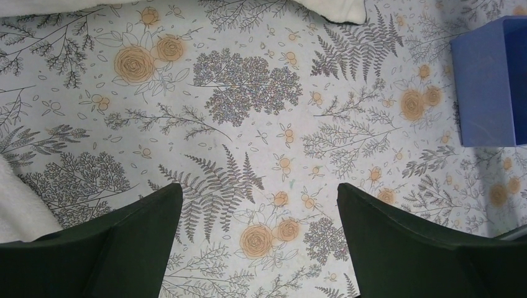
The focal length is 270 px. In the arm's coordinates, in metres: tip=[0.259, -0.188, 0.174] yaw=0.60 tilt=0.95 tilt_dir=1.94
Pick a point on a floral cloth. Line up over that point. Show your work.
Floral cloth: pixel (247, 102)
Going straight down, the gripper lands at: (220, 173)
Error right in the picture ≈ 0.031 m
Error up in the picture ≈ 0.083 m
Picture right, in the arm's axes = (cos(yaw), sin(yaw)) = (cos(0.60), sin(0.60)) = (0.825, 0.565)
Picture up, in the arm's axes = (-sin(yaw), cos(yaw)) = (-0.565, 0.825)
Move = error right × picture right + error up × picture up = 0.031 × (0.825, 0.565) + 0.083 × (-0.565, 0.825) = (-0.021, 0.086) m
Target = tip + move = (0.259, -0.188) + (-0.021, 0.086) = (0.238, -0.102) m
Distance to move = √((-0.021)² + 0.086²) = 0.089 m
Lined up before moving (within 0.02 m)? 0.089 ≥ 0.02, so no
